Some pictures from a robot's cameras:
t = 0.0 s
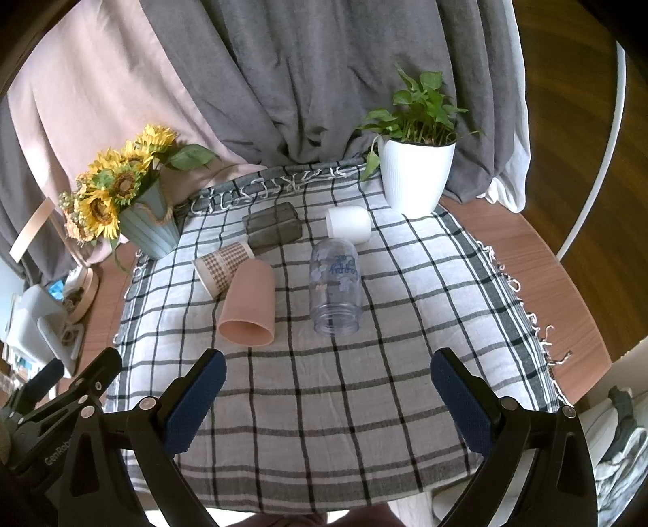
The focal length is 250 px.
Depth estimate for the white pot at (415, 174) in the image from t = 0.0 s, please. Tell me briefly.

Maybe 36.9 centimeters.

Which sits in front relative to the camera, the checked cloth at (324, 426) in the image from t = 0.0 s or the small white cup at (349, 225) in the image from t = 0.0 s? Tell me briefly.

It looks like the checked cloth is nearer.

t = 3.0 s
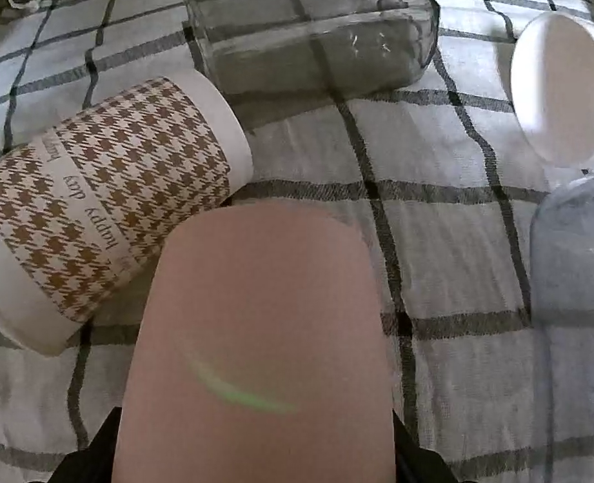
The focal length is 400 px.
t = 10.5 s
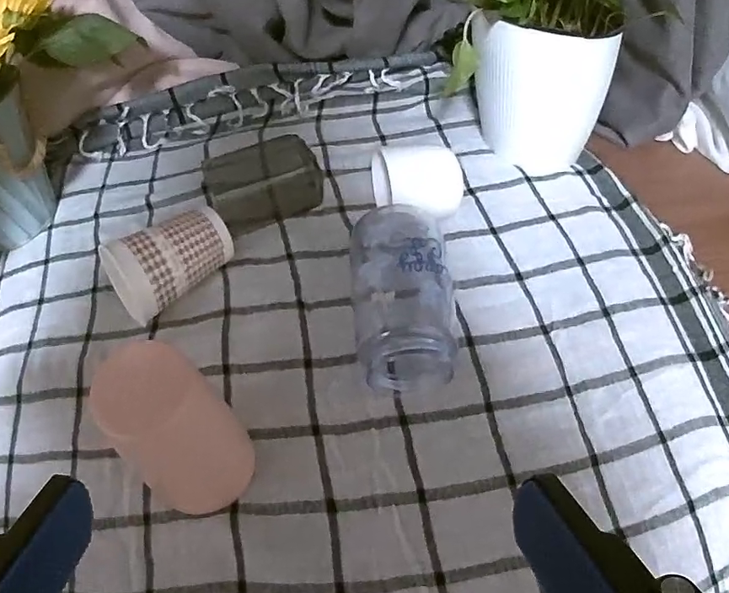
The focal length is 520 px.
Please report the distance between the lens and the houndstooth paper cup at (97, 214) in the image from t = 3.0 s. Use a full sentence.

The houndstooth paper cup at (97, 214) in the image from t = 3.0 s sits about 9.9 centimeters away.

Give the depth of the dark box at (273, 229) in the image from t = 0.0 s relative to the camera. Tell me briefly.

Approximately 40.6 centimeters.

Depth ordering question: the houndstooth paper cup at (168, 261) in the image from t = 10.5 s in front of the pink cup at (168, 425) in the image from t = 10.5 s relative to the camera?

no

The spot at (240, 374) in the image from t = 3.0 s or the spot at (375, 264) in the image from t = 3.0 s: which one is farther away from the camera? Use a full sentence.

The spot at (375, 264) in the image from t = 3.0 s is more distant.

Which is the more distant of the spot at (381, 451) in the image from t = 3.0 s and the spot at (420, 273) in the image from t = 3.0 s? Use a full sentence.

The spot at (420, 273) in the image from t = 3.0 s is the more distant one.

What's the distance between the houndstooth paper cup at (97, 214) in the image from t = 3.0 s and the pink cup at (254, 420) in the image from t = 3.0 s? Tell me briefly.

Approximately 6.9 centimeters.

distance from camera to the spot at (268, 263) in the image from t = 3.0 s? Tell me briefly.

I'd estimate 8.6 centimeters.

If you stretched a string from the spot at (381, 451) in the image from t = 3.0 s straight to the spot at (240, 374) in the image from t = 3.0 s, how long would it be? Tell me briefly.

Estimated: 3.6 centimeters.

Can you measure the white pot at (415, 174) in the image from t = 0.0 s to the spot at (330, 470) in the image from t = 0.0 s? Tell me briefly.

roughly 43.4 centimeters

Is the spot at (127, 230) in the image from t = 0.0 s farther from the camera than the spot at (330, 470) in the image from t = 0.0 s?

yes

